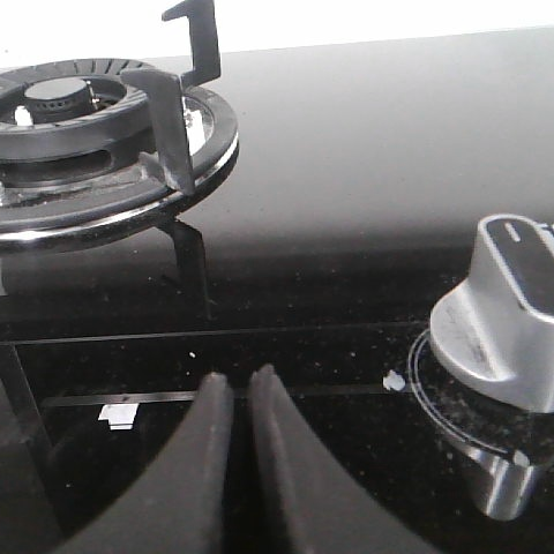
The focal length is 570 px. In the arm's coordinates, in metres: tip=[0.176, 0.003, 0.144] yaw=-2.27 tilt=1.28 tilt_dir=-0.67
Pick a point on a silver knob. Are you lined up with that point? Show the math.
Silver knob: at (517, 313)
Spot straight below the gripper: (246, 503)
Offset right in the image ≈ 0.065 m
Offset up in the image ≈ 0.026 m
Image right, in the arm's axes = (cos(yaw), sin(yaw)) = (cos(-2.27), sin(-2.27)) = (-0.644, -0.765)
Image up, in the arm's axes = (-sin(yaw), cos(yaw)) = (0.765, -0.644)
Move = offset right · image right + offset up · image up = 0.065 · (-0.644, -0.765) + 0.026 · (0.765, -0.644) = (-0.022, -0.066) m
Goal = tip + move = (0.176, 0.003) + (-0.022, -0.066) = (0.154, -0.063) m
Distance to move = √((-0.022)² + (-0.066)²) = 0.070 m
Lined up (within 0.02 m)? 0.070 ≥ 0.02, so no
